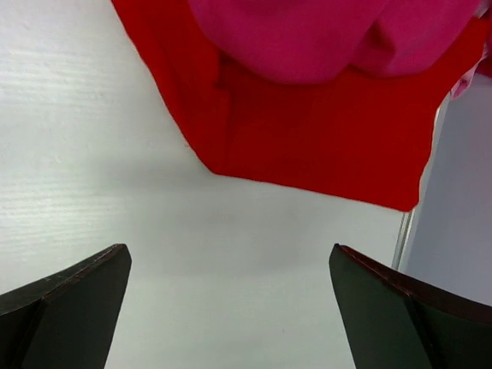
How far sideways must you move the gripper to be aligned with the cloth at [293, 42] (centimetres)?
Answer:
Right by 3.6 cm
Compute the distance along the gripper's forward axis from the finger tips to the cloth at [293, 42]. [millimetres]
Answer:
106 mm
